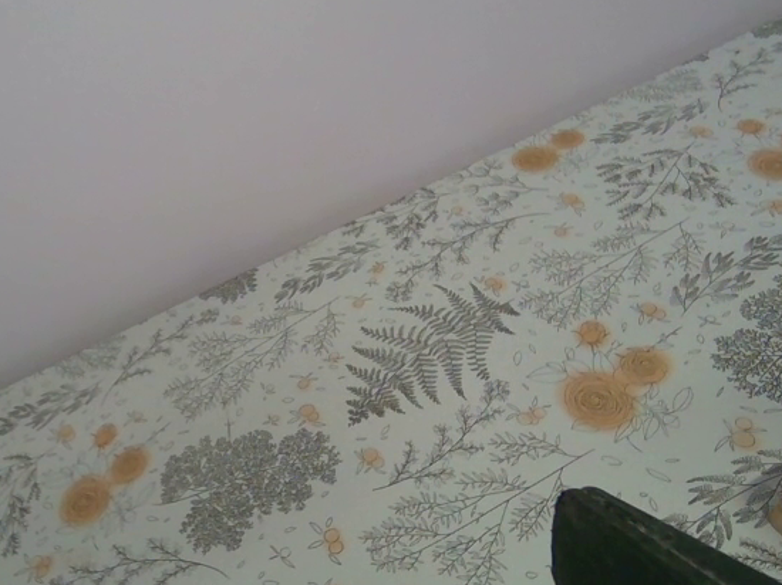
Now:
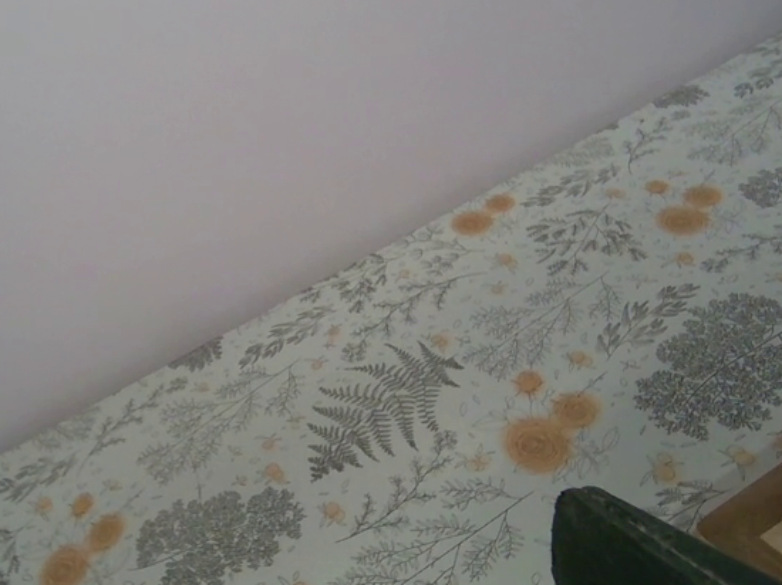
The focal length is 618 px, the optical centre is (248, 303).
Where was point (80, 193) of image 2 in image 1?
[113, 103]
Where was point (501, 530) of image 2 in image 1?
[554, 489]
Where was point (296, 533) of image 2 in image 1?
[331, 478]
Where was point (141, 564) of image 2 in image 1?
[165, 499]
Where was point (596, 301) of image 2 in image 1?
[673, 250]
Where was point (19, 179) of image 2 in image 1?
[47, 83]
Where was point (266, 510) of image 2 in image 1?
[299, 452]
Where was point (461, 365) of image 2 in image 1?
[517, 311]
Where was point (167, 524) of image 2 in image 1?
[193, 460]
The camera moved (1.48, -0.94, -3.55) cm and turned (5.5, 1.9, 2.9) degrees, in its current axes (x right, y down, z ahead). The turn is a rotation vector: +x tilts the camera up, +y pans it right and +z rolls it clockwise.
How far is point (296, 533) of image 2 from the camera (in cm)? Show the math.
In image 1: (331, 478)
Lens distortion: small
Without the rotation = (331, 478) rotated by (-5.5, -1.9, -2.9) degrees = (323, 539)
Disparity in x = 323 - 296 = 27 px
Pixels from centre = 323 - 248 = 75 px
Depth = (focal length * move right - pixels from centre * move ahead) / disparity = (618 * 1.48 - 75 * (-3.55)) / 27 = (914.64 - (-266.25)) / 27 = 1180.89 / 27 = 43.7 cm
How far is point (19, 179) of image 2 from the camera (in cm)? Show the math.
In image 1: (47, 83)
Lens distortion: small
Without the rotation = (47, 83) rotated by (-5.5, -1.9, -2.9) degrees = (21, 156)
Disparity in y = 156 - 179 = -23 px
Pixels from centre = 156 - 303 = -147 px
Depth = (focal length * move down - pixels from centre * move ahead) / disparity = (618 * (-0.94) - (-147) * (-3.55)) / (-23) = (-580.92 - 521.85) / (-23) = -1102.77 / (-23) = 47.9 cm
